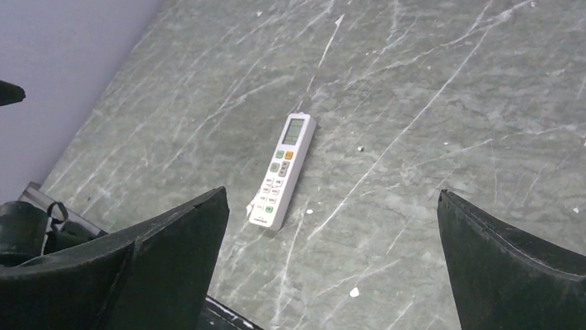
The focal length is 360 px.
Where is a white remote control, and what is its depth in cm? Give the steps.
Pixel: (271, 204)
Edges: (263, 226), (302, 113)
Apparent span = sqrt((302 - 263)^2 + (226 - 113)^2) = 120 px
Physical span ≈ 14.9 cm
Depth = focal length * physical span / apparent span = 360 * 14.9 / 120 = 44.7 cm
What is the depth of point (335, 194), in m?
0.414
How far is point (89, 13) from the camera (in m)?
0.710
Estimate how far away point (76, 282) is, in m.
0.066
